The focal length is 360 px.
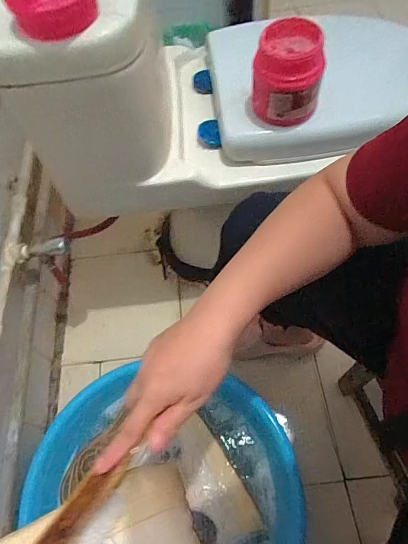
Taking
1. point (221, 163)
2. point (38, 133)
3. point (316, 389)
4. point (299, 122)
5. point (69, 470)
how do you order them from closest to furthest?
1. point (38, 133)
2. point (299, 122)
3. point (221, 163)
4. point (69, 470)
5. point (316, 389)

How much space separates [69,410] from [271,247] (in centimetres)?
54.1

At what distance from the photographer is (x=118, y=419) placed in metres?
0.708

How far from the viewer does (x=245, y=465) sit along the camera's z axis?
2.178 feet

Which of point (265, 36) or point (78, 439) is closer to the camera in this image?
point (265, 36)

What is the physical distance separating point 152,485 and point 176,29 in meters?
1.128

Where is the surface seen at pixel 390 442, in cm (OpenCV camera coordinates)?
(20.0, 18.2, 38.7)

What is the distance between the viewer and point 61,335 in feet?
2.990

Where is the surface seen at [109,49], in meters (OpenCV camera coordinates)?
(-0.108, -0.255, 0.416)

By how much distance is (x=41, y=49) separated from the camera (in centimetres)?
38.3

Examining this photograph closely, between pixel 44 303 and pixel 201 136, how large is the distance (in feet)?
1.880

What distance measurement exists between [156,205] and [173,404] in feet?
1.305

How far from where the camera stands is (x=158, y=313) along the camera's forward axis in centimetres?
91.7

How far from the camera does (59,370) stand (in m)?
0.864

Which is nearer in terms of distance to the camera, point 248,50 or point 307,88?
point 307,88

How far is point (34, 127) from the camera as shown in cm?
47.2

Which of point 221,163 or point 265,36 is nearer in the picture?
point 265,36

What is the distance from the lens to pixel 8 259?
26.07 inches

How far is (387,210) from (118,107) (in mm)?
351

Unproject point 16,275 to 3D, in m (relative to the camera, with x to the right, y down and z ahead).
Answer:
(-0.373, 0.007, 0.720)

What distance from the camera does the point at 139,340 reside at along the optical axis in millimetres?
892

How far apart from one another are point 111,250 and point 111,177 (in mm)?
470

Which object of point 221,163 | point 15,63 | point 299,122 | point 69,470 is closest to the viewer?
point 15,63
